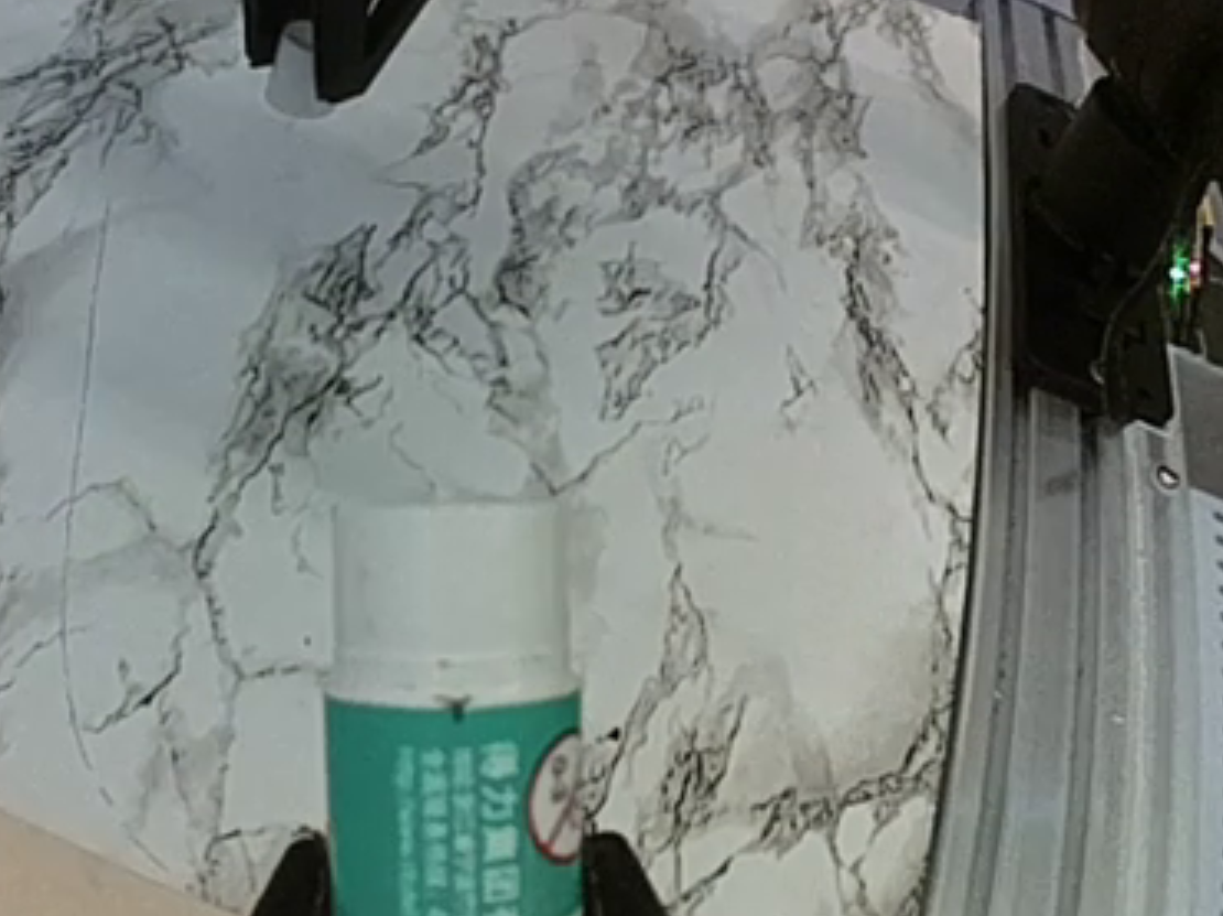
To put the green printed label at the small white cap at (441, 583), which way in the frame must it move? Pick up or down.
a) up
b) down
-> a)
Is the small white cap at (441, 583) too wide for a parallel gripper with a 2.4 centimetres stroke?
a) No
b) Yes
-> a)
